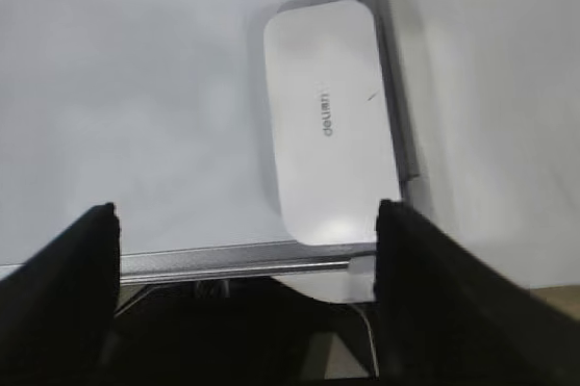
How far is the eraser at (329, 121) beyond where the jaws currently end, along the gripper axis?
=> ~142mm
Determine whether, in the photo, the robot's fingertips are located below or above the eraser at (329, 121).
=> below
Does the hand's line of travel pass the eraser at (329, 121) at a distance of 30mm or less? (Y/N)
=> N
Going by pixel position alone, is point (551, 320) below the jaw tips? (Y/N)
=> Y
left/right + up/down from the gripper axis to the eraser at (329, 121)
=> right: 47mm / down: 33mm
